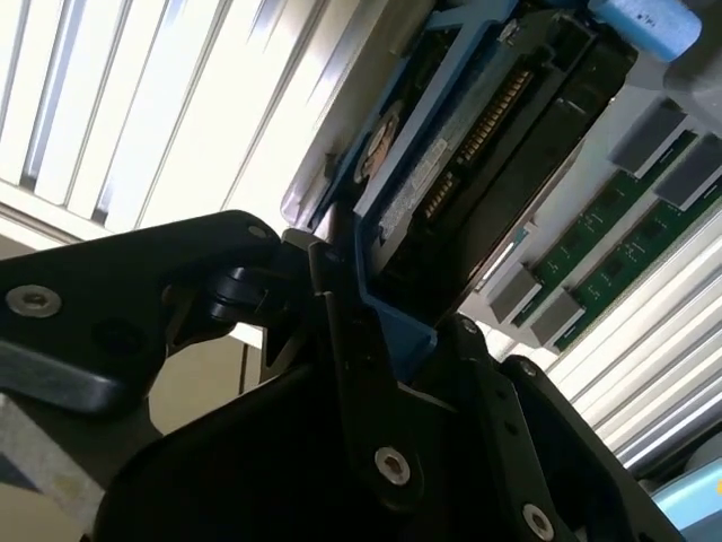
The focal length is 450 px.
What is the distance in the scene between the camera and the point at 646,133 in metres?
0.23

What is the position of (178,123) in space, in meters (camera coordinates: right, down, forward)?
(-0.099, -0.082, 0.238)

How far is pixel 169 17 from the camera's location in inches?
8.40

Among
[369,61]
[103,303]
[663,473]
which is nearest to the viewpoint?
[103,303]

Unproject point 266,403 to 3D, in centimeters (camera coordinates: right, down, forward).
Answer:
(-1.5, 2.1, 7.2)

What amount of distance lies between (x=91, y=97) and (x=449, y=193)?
21.8cm

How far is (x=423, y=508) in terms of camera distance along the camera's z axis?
0.07 metres

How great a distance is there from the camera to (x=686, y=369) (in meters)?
0.34

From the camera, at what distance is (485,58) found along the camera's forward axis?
0.11 metres

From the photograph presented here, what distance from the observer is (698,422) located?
368 millimetres

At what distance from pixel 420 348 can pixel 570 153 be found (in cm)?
5.7

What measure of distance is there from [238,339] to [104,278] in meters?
0.24

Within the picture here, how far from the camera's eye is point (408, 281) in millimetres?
109

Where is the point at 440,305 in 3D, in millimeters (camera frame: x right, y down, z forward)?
(19, 7, 109)

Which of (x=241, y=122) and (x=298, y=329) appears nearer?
(x=298, y=329)

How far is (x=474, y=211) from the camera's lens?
0.335 feet

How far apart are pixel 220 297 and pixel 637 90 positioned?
239mm

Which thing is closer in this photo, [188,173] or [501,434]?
[501,434]

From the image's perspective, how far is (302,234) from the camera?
0.410ft

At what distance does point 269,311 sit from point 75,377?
4.8 centimetres

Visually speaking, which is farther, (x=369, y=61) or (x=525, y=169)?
(x=369, y=61)

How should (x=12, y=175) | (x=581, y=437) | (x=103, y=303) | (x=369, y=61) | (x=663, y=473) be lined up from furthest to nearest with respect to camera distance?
(x=663, y=473)
(x=12, y=175)
(x=369, y=61)
(x=581, y=437)
(x=103, y=303)

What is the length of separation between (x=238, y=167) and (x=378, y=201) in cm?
14.2
